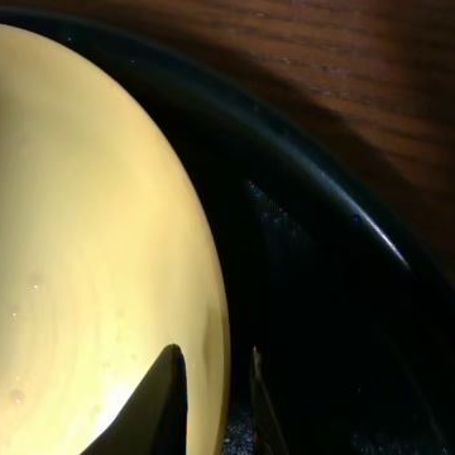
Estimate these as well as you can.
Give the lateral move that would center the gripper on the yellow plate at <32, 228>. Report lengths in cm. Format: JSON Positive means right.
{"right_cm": -5}
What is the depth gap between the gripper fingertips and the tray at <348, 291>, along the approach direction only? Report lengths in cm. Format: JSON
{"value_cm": 2}
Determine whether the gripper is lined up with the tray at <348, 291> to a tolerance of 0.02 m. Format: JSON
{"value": false}
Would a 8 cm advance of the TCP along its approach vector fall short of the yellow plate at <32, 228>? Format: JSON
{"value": false}
